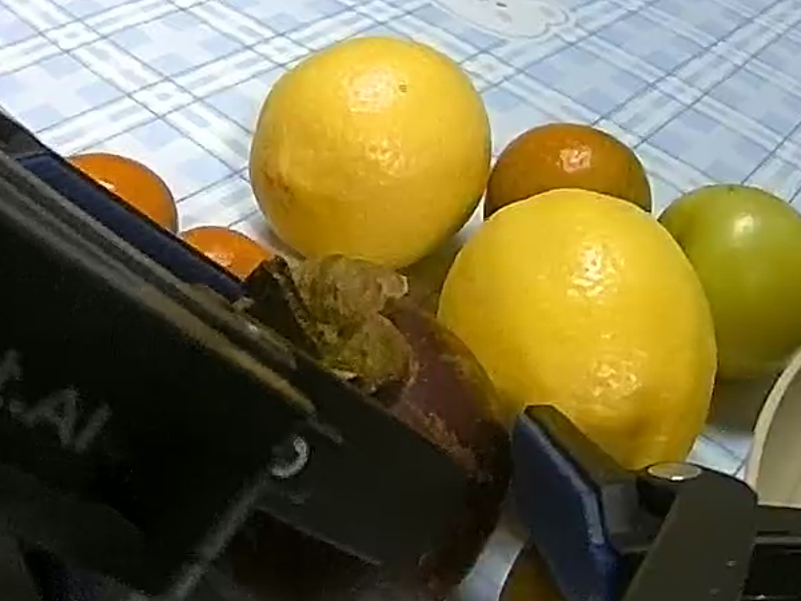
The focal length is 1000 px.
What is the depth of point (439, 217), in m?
0.220
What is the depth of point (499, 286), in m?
0.184
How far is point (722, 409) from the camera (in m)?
0.219
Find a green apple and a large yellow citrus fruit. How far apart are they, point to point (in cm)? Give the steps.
Green apple: pixel (754, 255), depth ≈ 20.4 cm
Large yellow citrus fruit: pixel (370, 159), depth ≈ 21.2 cm
Difference in the image plane ≈ 8.6 cm
Depth difference = 21.2 − 20.4 = 0.8 cm
Distance = √(difference in the image plane² + depth difference²) = √(8.6² + 0.8²) = 8.6 cm
